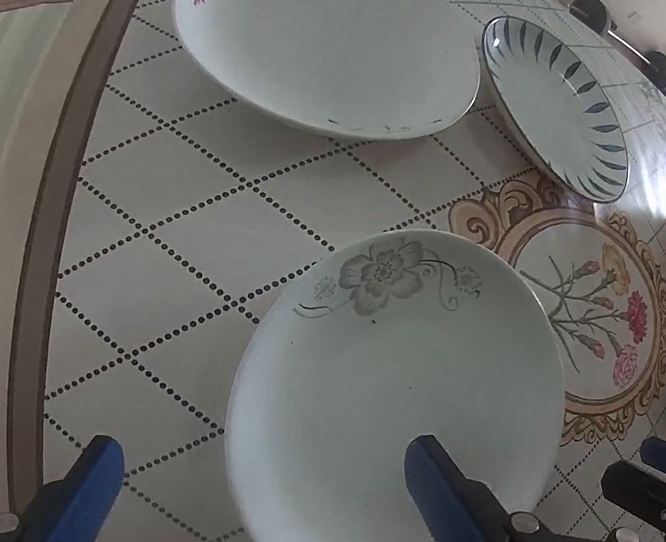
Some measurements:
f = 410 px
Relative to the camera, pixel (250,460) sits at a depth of 16.2 centimeters.
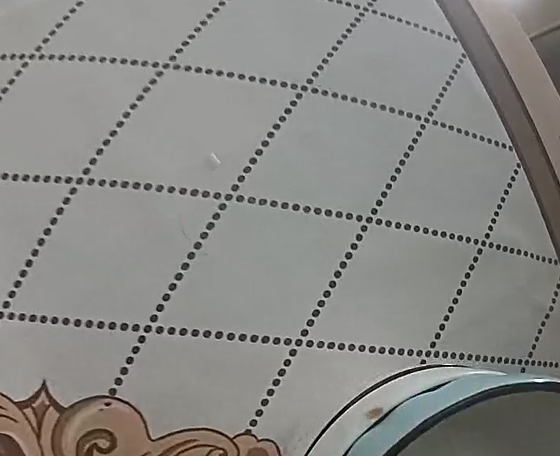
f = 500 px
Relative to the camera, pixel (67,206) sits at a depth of 18.7 centimeters.
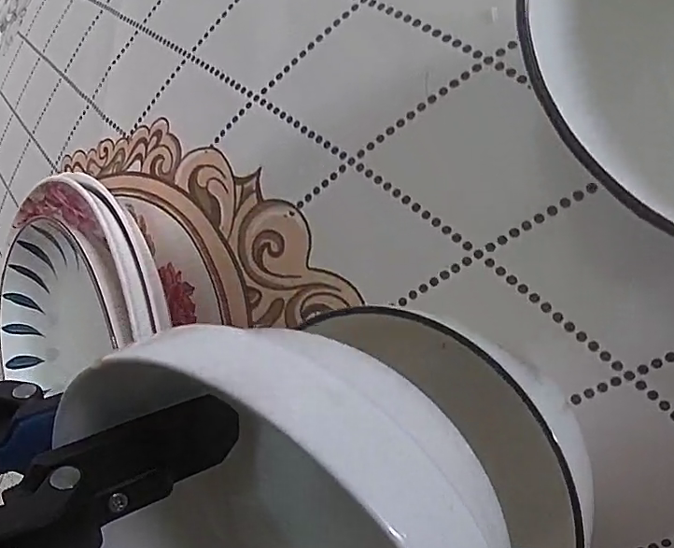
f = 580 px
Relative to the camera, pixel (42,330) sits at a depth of 34.3 centimeters.
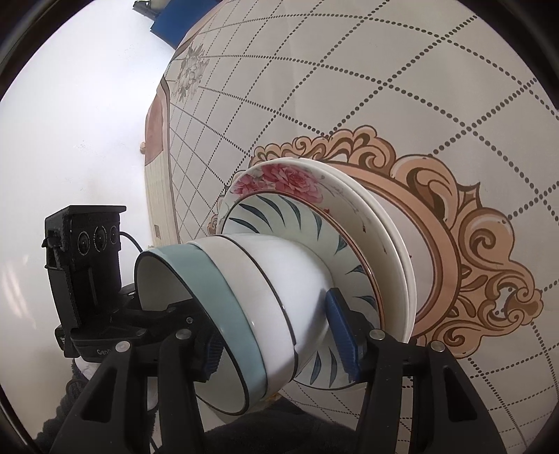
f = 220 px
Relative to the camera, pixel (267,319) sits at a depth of 9.1 centimeters.
